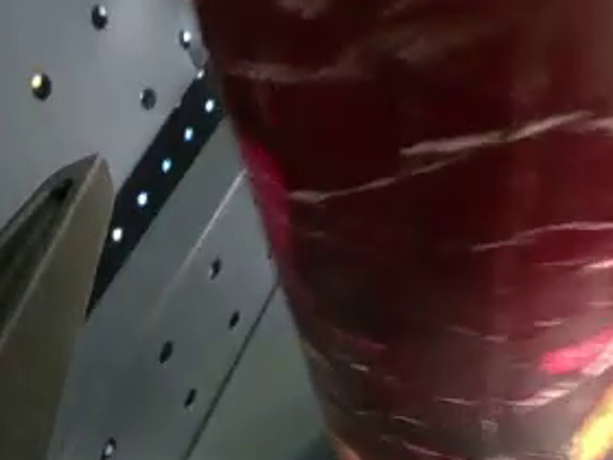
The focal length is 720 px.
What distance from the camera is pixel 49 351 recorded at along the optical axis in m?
0.097

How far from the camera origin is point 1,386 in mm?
83

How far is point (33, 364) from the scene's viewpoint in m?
0.092

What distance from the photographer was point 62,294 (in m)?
0.102
